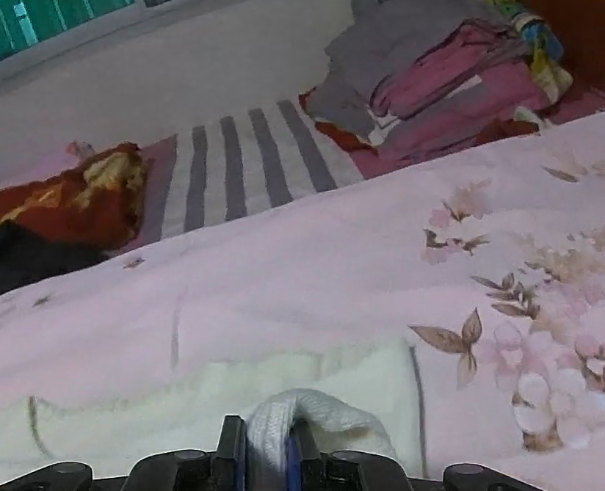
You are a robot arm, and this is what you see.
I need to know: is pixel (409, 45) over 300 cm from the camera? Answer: no
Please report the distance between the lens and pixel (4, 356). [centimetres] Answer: approximately 43.9 cm
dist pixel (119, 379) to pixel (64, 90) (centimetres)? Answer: approximately 165.6 cm
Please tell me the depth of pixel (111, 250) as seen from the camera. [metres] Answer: approximately 1.180 m
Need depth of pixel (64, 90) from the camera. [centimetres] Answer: approximately 173.5 cm
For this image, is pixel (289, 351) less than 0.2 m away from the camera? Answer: no
